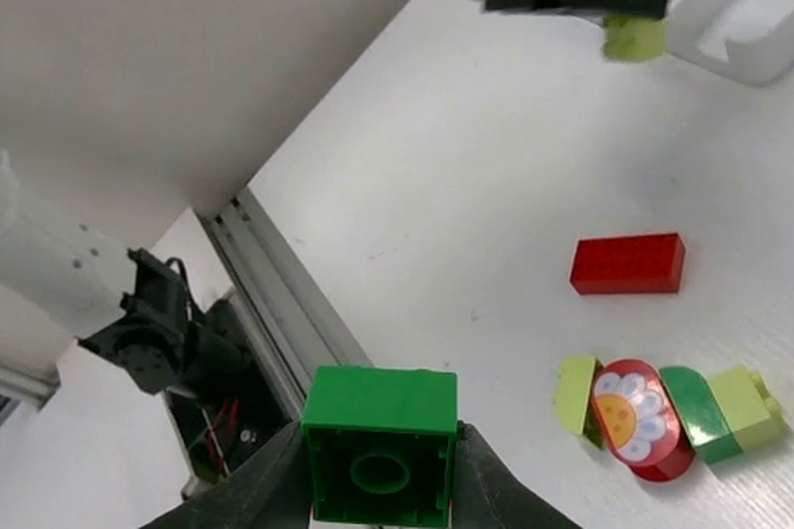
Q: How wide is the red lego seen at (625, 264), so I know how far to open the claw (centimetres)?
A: 3.5 centimetres
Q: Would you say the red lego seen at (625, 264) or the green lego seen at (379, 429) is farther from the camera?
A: the red lego
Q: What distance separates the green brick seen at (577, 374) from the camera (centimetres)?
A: 36.8 centimetres
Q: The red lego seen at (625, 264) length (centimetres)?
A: 6.5 centimetres
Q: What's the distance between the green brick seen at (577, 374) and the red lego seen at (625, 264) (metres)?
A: 0.079 metres
